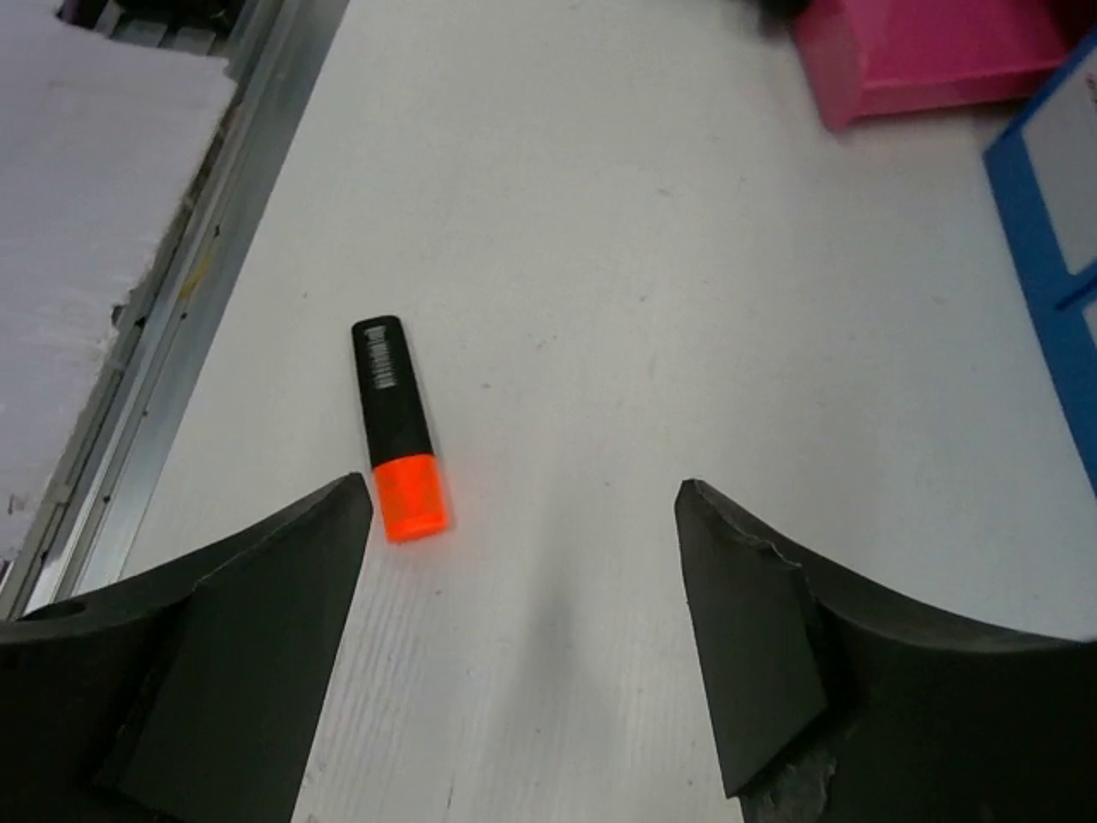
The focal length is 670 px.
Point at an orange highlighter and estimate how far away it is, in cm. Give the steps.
Pixel: (401, 453)
Endpoints: (367, 434), (425, 422)
Apparent size = √((425 − 367)² + (434 − 422)²) = 59 px
Actual size ≈ 2.6 cm
Distance = focal length × actual size / apparent size = 670 × 2.6 / 59 = 29.5 cm
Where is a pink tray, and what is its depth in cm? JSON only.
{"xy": [893, 64], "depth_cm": 37.9}
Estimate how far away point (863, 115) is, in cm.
38.0
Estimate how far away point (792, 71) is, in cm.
39.1
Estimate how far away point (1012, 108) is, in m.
0.384
